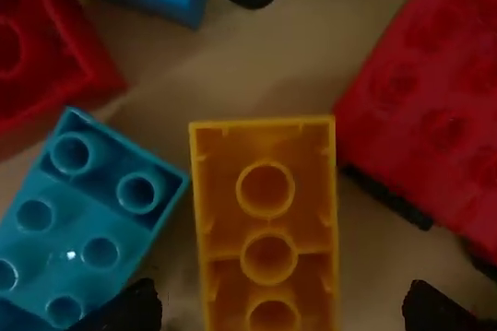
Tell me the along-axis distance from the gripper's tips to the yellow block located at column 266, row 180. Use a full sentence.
The fingertips would draw even with the yellow block located at column 266, row 180 after a forward move of 0.7cm.
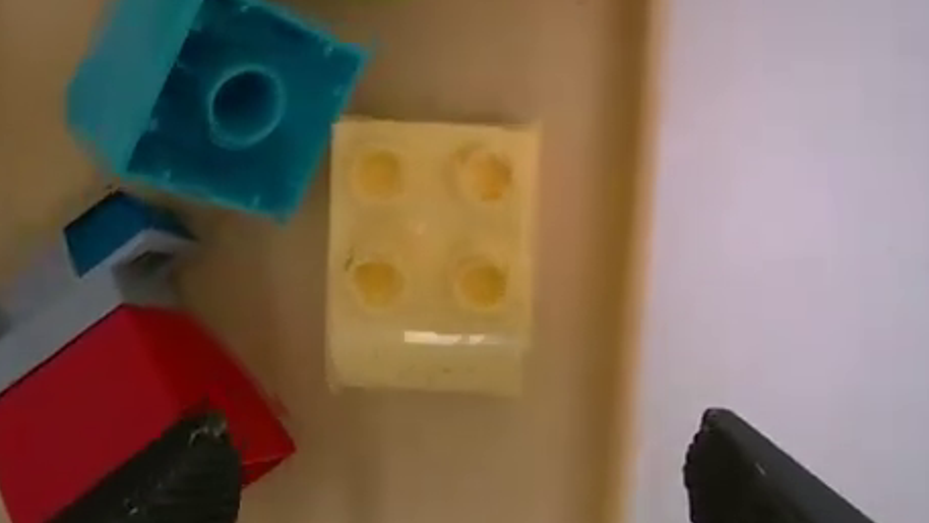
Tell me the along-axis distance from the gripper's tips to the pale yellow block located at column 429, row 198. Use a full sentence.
The fingertips would draw even with the pale yellow block located at column 429, row 198 after a forward move of 4.0cm.
